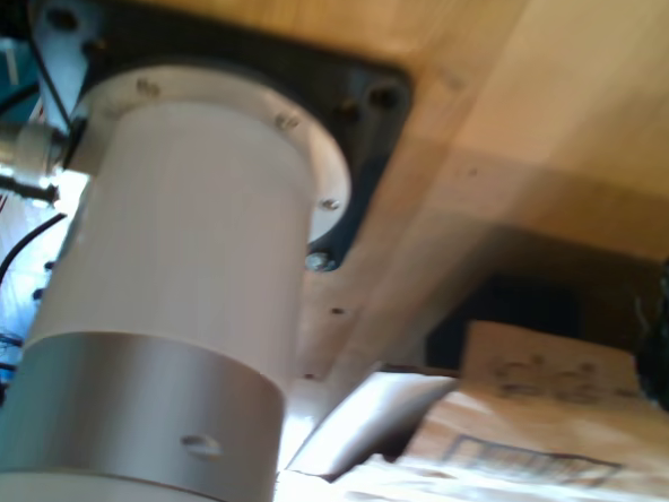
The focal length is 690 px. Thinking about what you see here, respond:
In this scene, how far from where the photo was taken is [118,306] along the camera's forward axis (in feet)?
0.682

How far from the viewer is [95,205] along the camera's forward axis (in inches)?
9.36

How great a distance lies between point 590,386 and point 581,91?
12.1 cm

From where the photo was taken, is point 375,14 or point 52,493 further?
point 375,14

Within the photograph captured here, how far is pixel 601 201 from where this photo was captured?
315 mm

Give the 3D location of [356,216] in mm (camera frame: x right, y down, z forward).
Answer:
(11, -17, 334)

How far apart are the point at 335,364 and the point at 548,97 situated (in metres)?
0.258

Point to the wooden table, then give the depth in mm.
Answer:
(558, 91), 268 mm

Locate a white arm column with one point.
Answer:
[185, 270]

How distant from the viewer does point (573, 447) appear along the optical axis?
299 mm

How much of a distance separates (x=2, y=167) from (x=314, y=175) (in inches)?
4.93

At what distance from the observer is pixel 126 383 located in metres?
0.194

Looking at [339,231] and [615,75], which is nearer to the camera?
[615,75]

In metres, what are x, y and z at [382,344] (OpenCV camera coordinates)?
(0.031, 0.060, 0.441)

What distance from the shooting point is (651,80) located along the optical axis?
0.853ft

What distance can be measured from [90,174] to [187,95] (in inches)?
1.82

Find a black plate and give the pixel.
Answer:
(362,101)

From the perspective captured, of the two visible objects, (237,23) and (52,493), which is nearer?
(52,493)

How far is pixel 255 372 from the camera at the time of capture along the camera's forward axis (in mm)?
217

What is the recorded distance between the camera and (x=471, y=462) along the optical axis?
1.045 feet
